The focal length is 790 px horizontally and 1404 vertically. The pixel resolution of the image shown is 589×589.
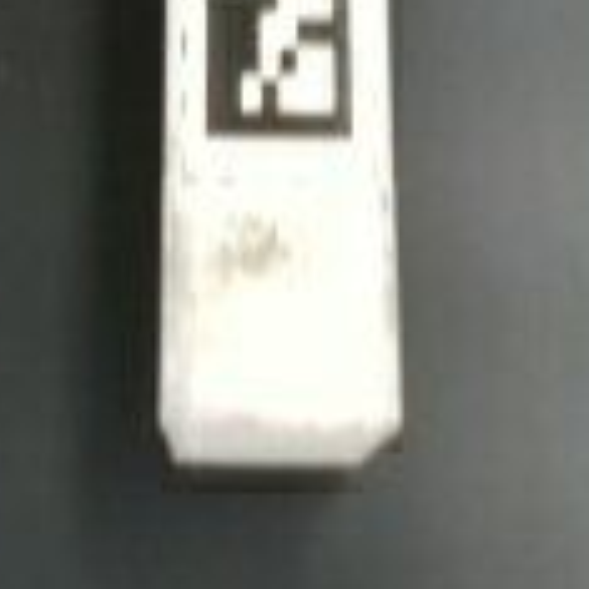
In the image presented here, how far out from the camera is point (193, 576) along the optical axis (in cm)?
12.7

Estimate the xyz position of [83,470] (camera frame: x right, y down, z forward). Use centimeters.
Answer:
(-3.4, 1.6, 12.7)

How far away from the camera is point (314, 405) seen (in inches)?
3.99

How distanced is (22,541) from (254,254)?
5.0 cm

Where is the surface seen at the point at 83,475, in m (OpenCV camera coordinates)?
(-0.034, 0.016, 0.127)

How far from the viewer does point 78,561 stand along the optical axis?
12.5cm

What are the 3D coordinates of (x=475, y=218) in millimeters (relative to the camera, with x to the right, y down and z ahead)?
(31, -7, 139)

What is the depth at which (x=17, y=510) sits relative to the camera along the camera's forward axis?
0.12 metres

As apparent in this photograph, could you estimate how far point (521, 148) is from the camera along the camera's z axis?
14.1 cm

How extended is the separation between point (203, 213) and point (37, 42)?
0.05 m

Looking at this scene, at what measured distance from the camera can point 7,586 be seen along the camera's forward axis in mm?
123

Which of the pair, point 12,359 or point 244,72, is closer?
point 244,72

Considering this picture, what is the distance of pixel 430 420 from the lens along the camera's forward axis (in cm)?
13.3

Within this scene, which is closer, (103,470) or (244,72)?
(244,72)

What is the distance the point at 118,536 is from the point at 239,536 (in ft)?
0.06

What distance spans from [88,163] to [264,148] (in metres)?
0.04

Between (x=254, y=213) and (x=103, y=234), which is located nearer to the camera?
(x=254, y=213)

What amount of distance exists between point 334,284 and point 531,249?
5.0 cm

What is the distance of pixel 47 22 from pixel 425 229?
6.8cm

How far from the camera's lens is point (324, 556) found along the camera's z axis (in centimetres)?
12.9

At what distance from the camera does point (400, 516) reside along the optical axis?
131 mm
